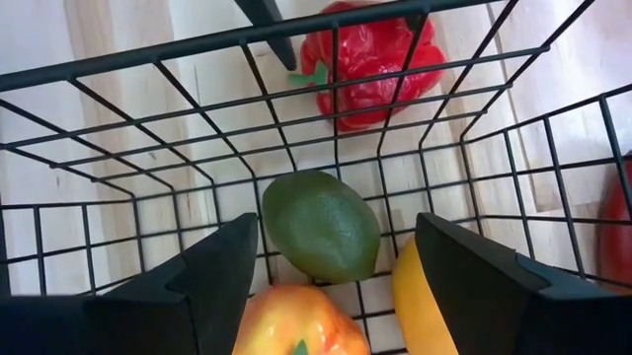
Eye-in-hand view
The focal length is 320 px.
The green fruit @ <321, 226> sits 0.057 m from the gripper's fingertips.
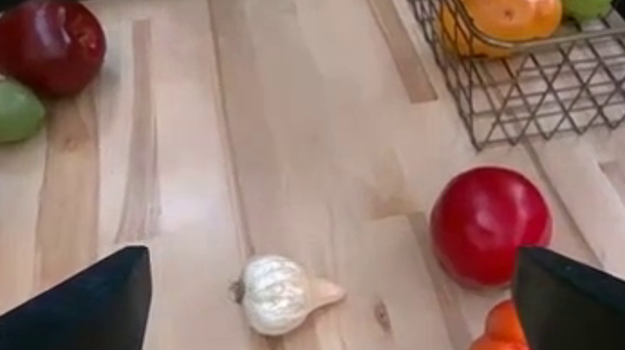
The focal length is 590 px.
The garlic @ <280, 294> sits 0.221 m from the gripper's fingertips.
